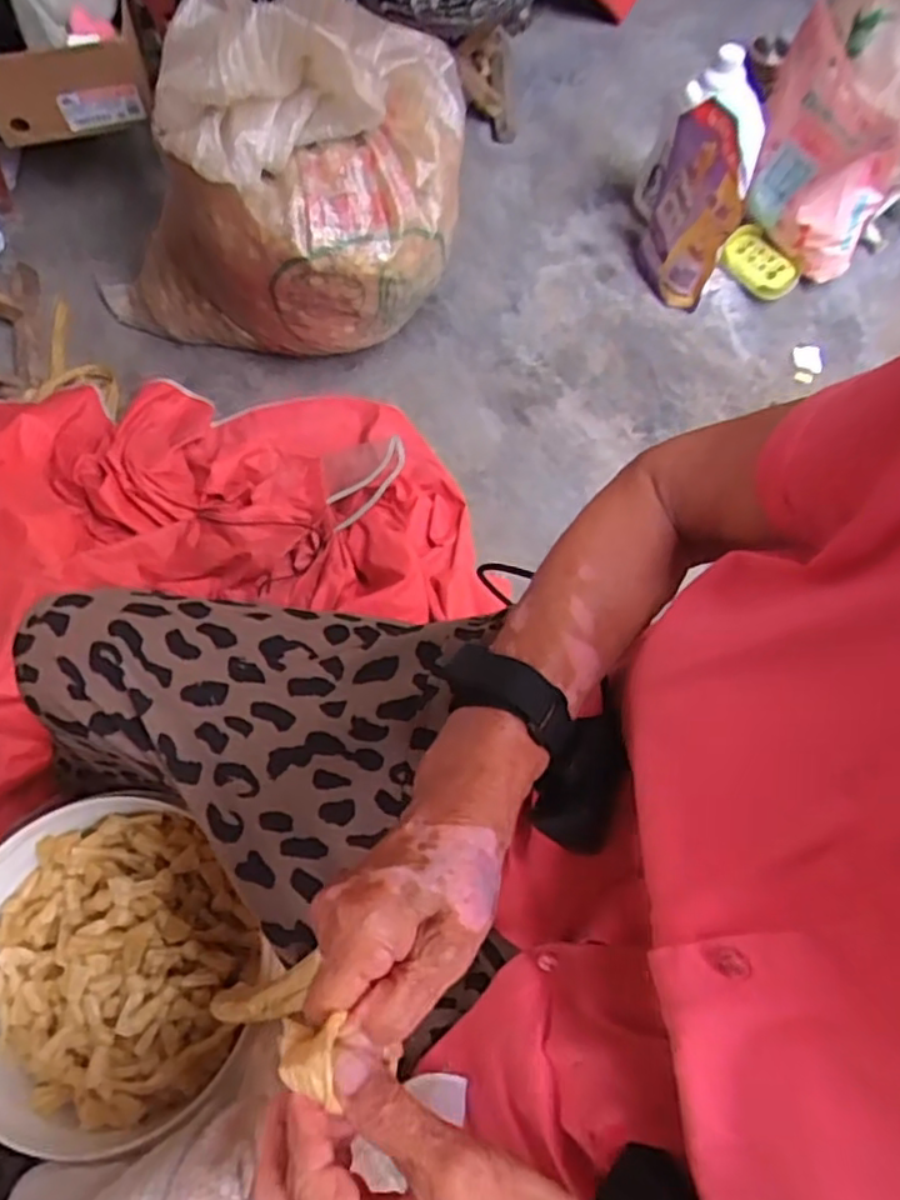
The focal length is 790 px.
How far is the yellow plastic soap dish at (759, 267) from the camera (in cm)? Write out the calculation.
Edges: (728, 237), (786, 295)
Real size ≈ 12.8 cm
Size in pixels = √((786 - 728)² + (295 - 237)²) = 82 px
Depth = focal length · real size / size in pixels = 790 · 12.8 / 82 = 123.3 cm
